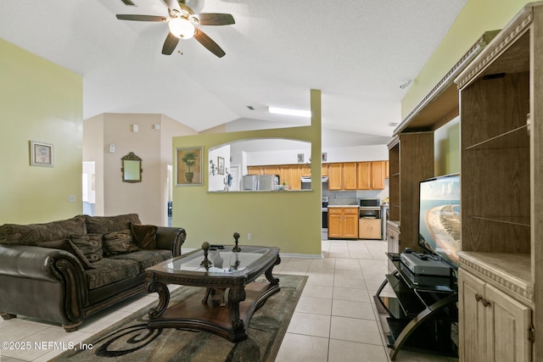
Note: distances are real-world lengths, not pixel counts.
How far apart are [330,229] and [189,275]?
5242 millimetres

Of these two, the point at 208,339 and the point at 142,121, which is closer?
the point at 208,339

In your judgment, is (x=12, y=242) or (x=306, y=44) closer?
(x=12, y=242)

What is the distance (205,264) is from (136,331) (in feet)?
2.49

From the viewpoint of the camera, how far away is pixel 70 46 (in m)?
3.58

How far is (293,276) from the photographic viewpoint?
3.55m

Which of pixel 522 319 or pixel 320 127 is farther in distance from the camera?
pixel 320 127

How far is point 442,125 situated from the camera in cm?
261

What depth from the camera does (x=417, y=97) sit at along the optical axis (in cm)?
334

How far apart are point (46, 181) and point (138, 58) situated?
243 cm

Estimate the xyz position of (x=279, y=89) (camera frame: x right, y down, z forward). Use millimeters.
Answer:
(158, -1792, 4891)

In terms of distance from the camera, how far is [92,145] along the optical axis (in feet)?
19.8

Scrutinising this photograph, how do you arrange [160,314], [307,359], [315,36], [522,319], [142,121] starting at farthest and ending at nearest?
[142,121], [315,36], [160,314], [307,359], [522,319]

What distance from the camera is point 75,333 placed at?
6.93 ft

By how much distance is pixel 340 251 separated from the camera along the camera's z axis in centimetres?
525

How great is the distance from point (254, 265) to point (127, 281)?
1.41 meters

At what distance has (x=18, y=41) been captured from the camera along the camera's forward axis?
10.7 ft

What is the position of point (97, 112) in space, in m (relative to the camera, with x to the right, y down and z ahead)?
(-4.03, -1.59, 5.80)

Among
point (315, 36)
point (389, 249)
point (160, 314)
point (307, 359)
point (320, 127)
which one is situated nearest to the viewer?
point (307, 359)

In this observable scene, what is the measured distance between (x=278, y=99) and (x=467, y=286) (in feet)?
16.1

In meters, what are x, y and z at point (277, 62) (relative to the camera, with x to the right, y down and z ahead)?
(0.09, -1.76, 3.71)

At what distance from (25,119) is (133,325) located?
3.29m

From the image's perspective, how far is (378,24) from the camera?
2439 mm
